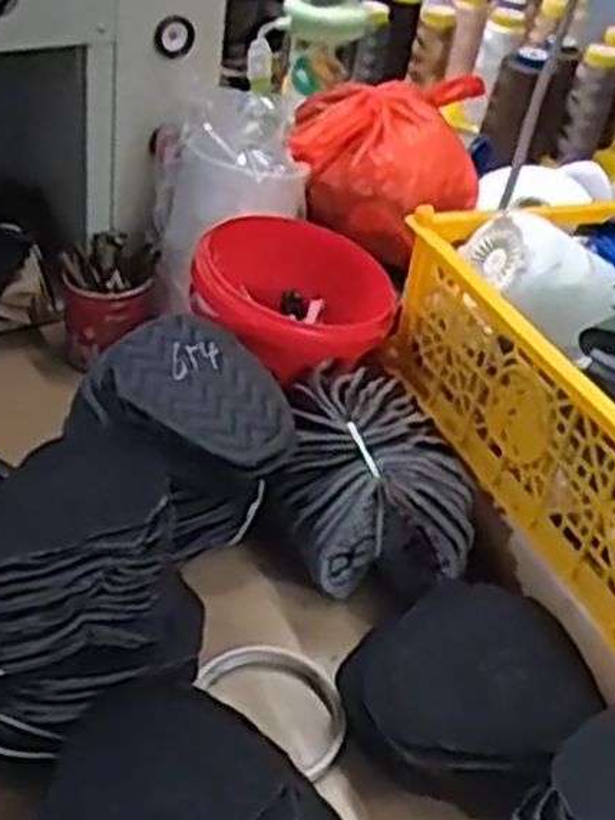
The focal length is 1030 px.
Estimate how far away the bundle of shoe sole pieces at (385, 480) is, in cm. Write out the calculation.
Opposite edges: (340, 366), (340, 600)
True size ≈ 13.7 cm
Apparent size = 600 - 366 = 234 px
Depth = focal length × true size / apparent size = 1030 × 13.7 / 234 = 60.3 cm
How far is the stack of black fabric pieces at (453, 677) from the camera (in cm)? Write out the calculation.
Opposite edges: (335, 680), (595, 680)
True size ≈ 13.2 cm
Apparent size = 595 - 335 = 260 px
Depth = focal length × true size / apparent size = 1030 × 13.2 / 260 = 52.3 cm
